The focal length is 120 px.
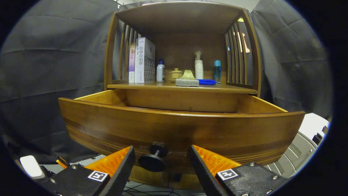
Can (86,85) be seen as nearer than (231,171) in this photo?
No

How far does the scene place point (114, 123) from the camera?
16.0 centimetres

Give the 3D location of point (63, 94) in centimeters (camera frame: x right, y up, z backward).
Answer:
(-77.8, 2.9, -54.8)

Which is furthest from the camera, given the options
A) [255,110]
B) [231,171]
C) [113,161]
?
[255,110]

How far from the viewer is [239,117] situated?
0.436ft

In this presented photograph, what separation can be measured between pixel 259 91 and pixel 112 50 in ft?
1.749

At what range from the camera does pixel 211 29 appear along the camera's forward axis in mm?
534

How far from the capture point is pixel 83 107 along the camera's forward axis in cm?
16.4

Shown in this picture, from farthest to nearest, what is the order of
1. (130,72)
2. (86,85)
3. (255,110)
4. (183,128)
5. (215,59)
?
1. (86,85)
2. (215,59)
3. (130,72)
4. (255,110)
5. (183,128)

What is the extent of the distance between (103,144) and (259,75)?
0.454m

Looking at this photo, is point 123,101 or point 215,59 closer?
point 123,101

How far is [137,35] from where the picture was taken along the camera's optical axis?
0.561m

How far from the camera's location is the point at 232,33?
17.02 inches

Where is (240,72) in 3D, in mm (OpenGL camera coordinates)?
(287, 125, -434)

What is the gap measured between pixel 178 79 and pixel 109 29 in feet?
1.123

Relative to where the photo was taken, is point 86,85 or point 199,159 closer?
point 199,159

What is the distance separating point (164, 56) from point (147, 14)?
1.036 feet

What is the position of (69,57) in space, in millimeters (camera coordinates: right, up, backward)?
(-772, 356, -557)

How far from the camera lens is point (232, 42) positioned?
0.463 meters

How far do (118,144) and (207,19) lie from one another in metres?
0.630

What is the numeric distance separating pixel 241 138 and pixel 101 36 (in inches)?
50.51

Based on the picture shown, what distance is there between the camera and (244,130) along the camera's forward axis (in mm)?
137

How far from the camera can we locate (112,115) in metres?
0.157
